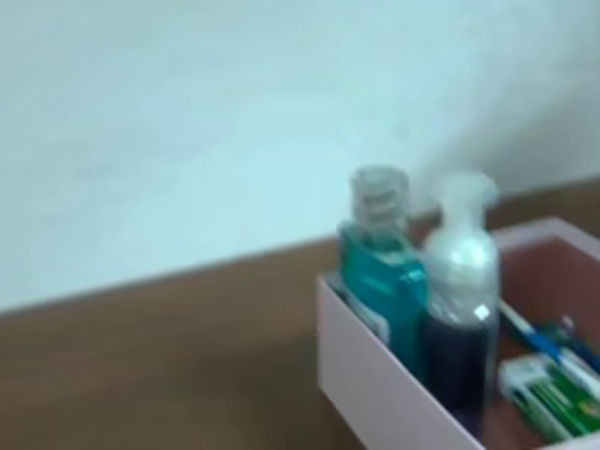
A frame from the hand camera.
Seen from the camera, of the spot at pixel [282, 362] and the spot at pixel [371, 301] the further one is the spot at pixel [282, 362].
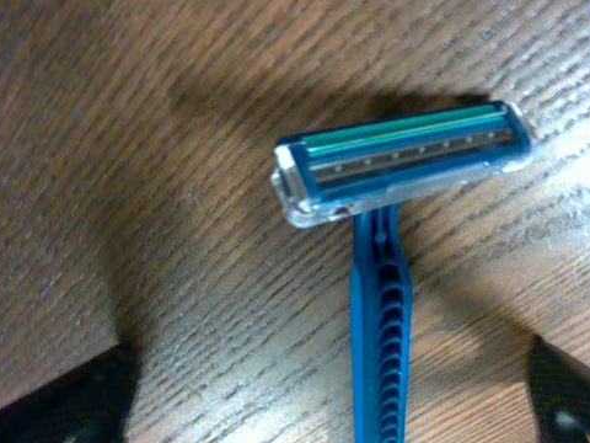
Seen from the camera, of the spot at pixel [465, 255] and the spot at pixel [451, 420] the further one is the spot at pixel [451, 420].
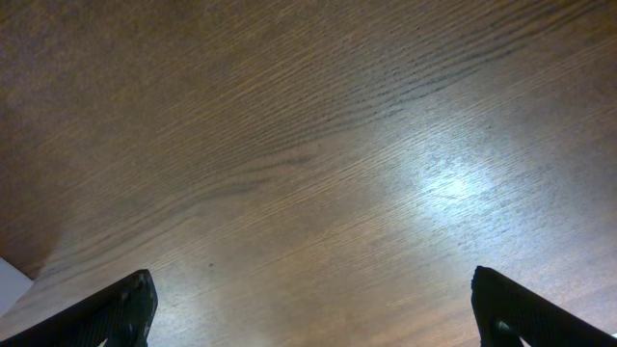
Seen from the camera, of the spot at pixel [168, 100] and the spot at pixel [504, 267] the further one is the spot at pixel [504, 267].
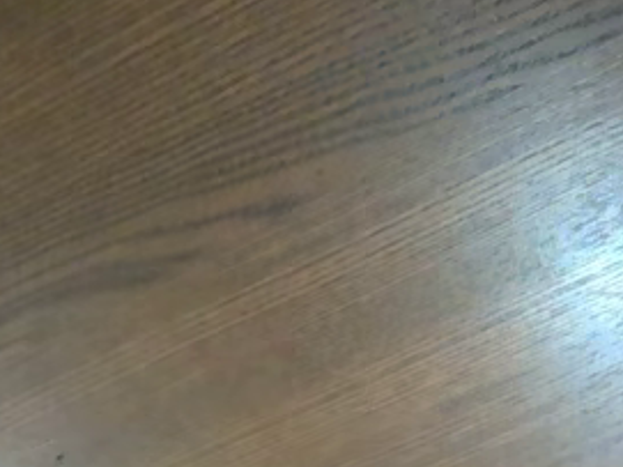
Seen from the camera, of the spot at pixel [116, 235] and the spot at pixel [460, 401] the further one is the spot at pixel [460, 401].
